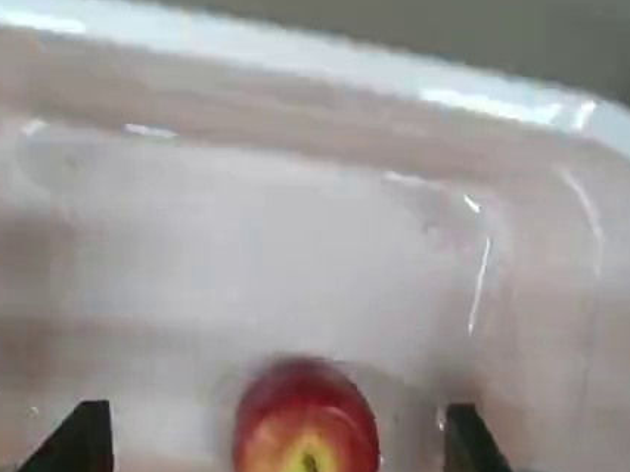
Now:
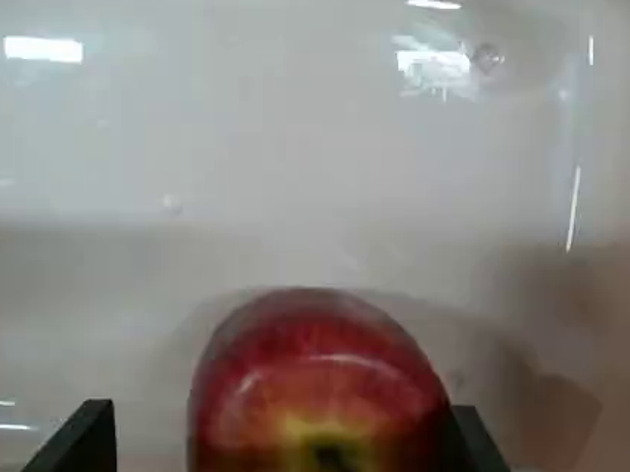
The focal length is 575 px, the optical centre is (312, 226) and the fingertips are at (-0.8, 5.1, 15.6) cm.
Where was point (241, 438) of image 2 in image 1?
[258, 448]
